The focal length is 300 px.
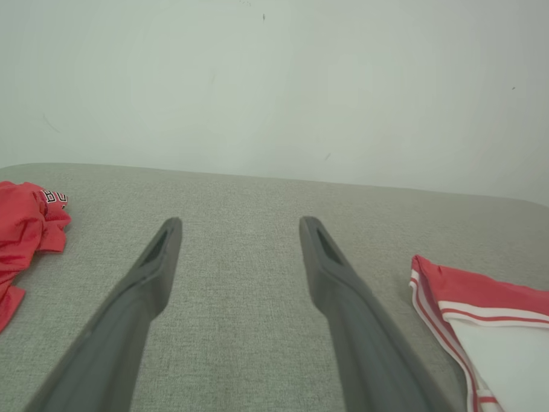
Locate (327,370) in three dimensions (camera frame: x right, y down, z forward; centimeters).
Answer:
(3.8, 11.6, 20.6)

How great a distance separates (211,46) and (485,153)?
0.67 meters

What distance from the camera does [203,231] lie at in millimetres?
307

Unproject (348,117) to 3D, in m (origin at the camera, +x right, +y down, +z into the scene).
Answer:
(0.154, -0.187, 0.646)

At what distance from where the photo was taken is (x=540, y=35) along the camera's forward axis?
0.64 meters

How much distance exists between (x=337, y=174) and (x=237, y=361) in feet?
1.84

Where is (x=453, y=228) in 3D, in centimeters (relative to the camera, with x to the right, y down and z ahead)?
(24.1, 3.1, 42.2)

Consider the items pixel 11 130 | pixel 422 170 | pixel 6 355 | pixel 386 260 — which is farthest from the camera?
pixel 422 170

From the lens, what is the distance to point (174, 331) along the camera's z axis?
20.3 centimetres

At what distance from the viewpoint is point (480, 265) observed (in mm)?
352

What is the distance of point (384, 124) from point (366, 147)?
0.192 ft

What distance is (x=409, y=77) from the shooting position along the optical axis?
0.63m

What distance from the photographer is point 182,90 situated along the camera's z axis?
0.56 m

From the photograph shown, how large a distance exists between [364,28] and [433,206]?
0.35 m

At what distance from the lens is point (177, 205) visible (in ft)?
1.14

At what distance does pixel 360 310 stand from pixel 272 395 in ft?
0.50

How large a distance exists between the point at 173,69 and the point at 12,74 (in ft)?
0.98

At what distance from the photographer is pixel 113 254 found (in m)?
0.25

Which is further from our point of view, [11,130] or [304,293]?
[11,130]

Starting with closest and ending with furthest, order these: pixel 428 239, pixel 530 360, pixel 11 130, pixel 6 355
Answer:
pixel 6 355
pixel 530 360
pixel 428 239
pixel 11 130

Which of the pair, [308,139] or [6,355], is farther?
[308,139]

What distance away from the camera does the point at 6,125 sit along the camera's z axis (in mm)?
509

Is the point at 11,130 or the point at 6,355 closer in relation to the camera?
the point at 6,355
